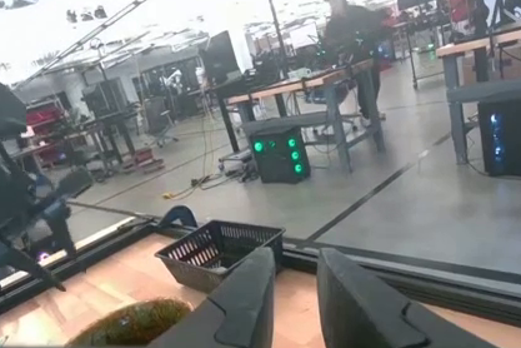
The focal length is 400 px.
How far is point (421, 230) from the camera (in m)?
2.334
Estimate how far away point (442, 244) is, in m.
2.121
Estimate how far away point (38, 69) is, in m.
4.492
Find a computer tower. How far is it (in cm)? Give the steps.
Pixel: (276, 143)
Edge pixels: (273, 128), (286, 182)
Span in the image = √((286 - 273)² + (182 - 128)²) = 56 px
Actual span ≈ 52.6 cm
Distance = focal length · actual span / span in the image = 400 · 52.6 / 56 = 375.7 cm
